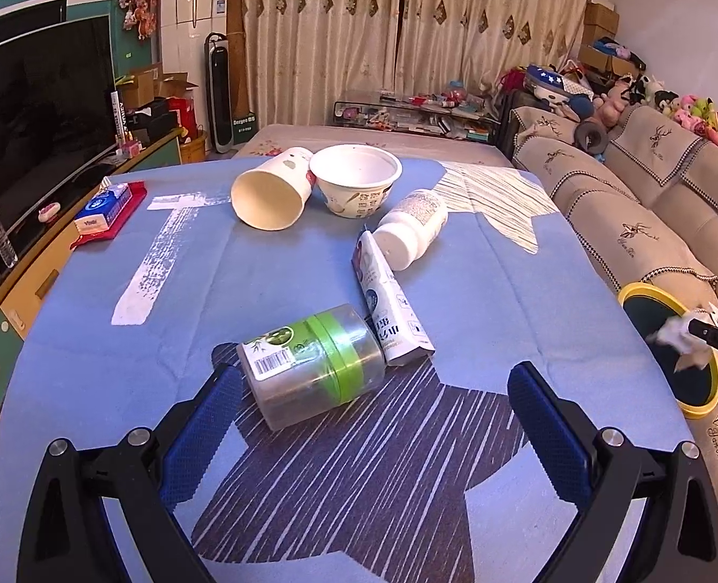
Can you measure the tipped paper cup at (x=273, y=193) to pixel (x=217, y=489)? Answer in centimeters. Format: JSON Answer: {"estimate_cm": 25.3}
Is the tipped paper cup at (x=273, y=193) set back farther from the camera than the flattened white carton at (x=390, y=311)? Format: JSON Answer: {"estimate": true}
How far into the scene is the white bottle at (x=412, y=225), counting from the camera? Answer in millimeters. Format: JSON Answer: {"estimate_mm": 265}
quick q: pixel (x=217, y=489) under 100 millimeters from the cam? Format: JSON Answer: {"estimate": false}
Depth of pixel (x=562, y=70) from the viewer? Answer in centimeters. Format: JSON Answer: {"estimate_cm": 184.7}
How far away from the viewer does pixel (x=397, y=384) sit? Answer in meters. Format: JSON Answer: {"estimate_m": 0.208}
